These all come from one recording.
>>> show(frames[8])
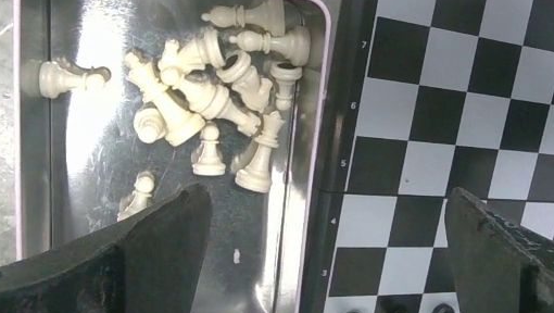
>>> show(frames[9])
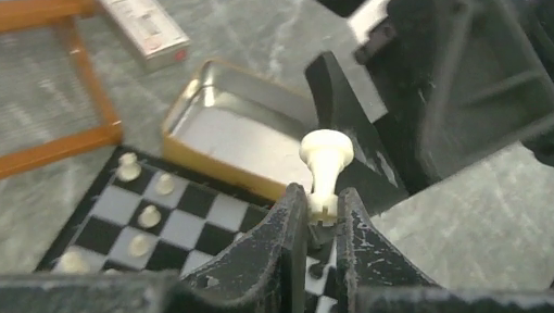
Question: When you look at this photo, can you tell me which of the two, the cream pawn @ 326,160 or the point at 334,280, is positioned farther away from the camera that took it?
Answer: cream pawn @ 326,160

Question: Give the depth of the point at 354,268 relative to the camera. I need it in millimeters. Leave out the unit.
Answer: 83

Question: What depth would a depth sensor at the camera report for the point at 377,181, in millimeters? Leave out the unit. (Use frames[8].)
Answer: 258

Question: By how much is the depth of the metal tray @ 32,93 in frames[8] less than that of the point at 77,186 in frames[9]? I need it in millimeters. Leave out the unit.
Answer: 274

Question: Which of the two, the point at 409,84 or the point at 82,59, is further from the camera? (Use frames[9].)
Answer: point at 82,59

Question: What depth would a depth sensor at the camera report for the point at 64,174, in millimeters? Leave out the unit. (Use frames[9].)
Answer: 482

